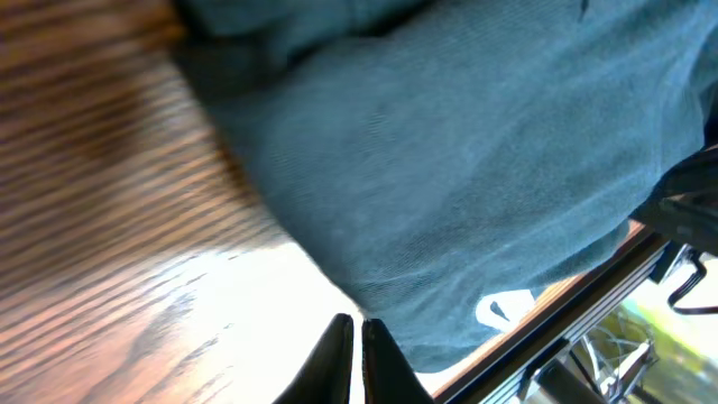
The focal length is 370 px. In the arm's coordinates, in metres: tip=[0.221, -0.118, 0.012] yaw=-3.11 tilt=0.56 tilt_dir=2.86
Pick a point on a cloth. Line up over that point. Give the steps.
Cloth: pixel (457, 132)
Where the gripper would land: (312, 265)
Offset right in the image: about 0.037 m
Offset up in the image: about 0.042 m
Image right, in the arm's axes = (cos(yaw), sin(yaw)) = (cos(-3.11), sin(-3.11)) = (-1.000, -0.032)
Image up, in the arm's axes = (-sin(yaw), cos(yaw)) = (0.032, -1.000)
Move = offset right * image right + offset up * image up = 0.037 * (-1.000, -0.032) + 0.042 * (0.032, -1.000) = (-0.036, -0.043) m
Target = tip + move = (0.221, -0.118) + (-0.036, -0.043) = (0.185, -0.161) m
Distance to move = sqrt((-0.036)^2 + (-0.043)^2) = 0.056 m
Lined up before the move (within 0.02 m)? 0.056 >= 0.02, so no
